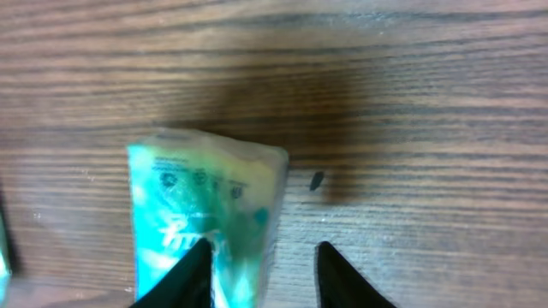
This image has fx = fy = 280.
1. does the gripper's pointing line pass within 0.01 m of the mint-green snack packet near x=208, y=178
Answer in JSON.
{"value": false}
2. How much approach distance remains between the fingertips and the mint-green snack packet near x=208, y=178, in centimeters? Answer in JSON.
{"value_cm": 0.5}
